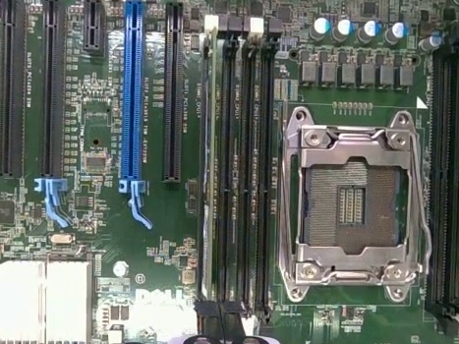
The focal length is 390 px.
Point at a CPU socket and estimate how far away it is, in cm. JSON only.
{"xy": [353, 206], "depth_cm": 20.5}
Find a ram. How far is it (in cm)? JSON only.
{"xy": [206, 168], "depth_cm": 20.3}
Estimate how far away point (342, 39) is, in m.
0.204
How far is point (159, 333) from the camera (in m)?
0.204
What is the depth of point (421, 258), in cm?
20.6
